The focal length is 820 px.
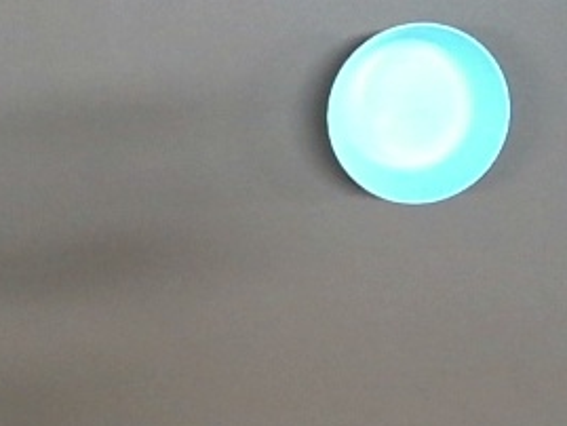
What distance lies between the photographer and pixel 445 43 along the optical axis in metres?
0.563

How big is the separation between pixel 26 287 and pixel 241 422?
0.197 meters

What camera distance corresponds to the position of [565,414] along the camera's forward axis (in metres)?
0.651

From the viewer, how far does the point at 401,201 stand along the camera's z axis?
58.2 centimetres

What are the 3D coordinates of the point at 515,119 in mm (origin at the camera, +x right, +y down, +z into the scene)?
(164, -67, 589)

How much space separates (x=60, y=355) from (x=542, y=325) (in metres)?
0.369

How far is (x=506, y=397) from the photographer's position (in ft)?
2.118

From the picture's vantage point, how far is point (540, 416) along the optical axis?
2.136ft

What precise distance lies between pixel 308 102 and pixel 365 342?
18.9cm

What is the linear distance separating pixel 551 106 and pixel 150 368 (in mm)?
354

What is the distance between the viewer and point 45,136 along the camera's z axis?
577 mm

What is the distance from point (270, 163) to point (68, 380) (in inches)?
9.17

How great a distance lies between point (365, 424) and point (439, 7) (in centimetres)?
32.1

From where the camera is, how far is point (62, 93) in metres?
0.570

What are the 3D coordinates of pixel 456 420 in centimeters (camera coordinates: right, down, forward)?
(13.4, 16.2, 65.0)

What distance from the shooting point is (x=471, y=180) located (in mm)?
575

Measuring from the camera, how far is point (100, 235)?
23.57 inches

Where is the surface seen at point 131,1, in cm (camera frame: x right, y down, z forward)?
(-10.5, -14.6, 55.4)
